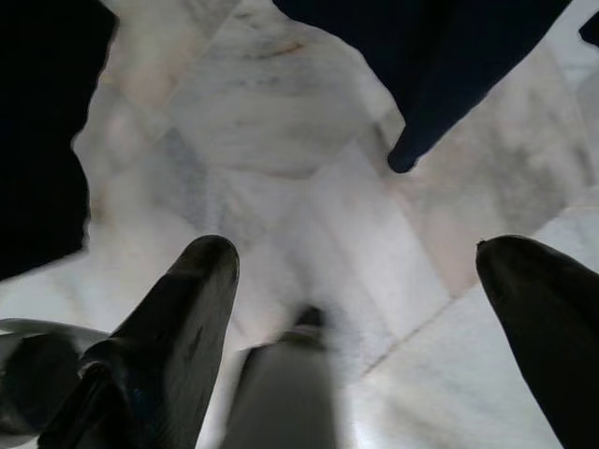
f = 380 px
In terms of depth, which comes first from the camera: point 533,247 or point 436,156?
Point 533,247.
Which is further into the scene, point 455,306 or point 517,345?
Point 455,306.
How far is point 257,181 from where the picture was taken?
643 millimetres.
